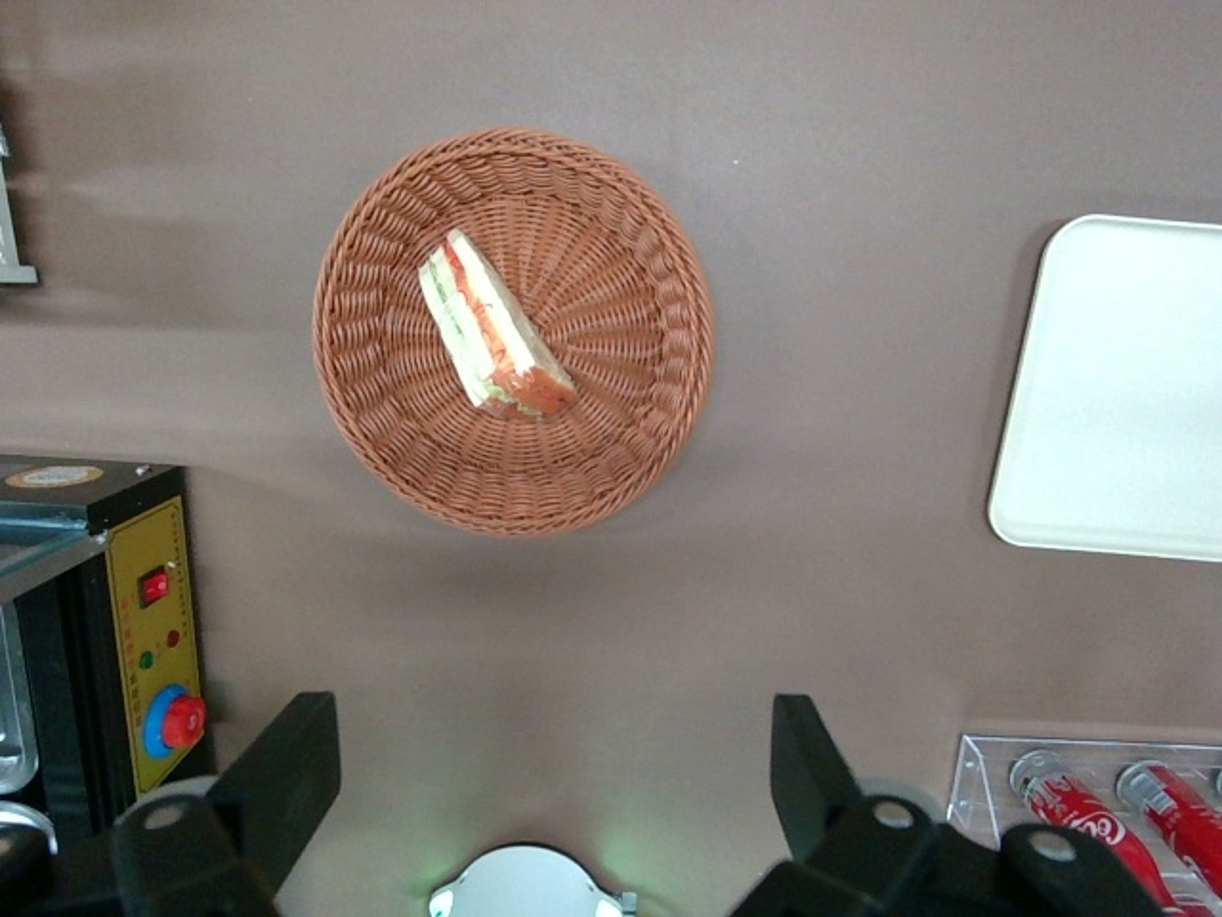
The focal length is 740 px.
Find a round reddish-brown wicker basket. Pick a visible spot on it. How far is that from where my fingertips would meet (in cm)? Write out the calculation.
Where the fingertips would meet: pixel (561, 705), depth ≈ 16.3 cm
Round reddish-brown wicker basket: pixel (611, 247), depth ≈ 56.1 cm
Forward = object depth - fingertip depth = 56.1 - 16.3 = 39.8 cm
Right of the fingertips ≈ 0.9 cm
Down from the fingertips ≈ -22.0 cm
Total distance = sqrt(forward^2 + right^2 + down^2) = sqrt(39.8^2 + 0.9^2 + (-22.0)^2) = 45.5 cm
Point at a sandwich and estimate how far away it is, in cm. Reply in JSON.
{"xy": [491, 323], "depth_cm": 49.0}
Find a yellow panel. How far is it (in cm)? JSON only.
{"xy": [144, 612], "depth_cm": 56.8}
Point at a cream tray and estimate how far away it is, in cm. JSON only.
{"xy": [1127, 392], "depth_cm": 59.1}
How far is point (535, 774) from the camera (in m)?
0.691
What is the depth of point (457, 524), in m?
0.573
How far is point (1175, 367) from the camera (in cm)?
58.6
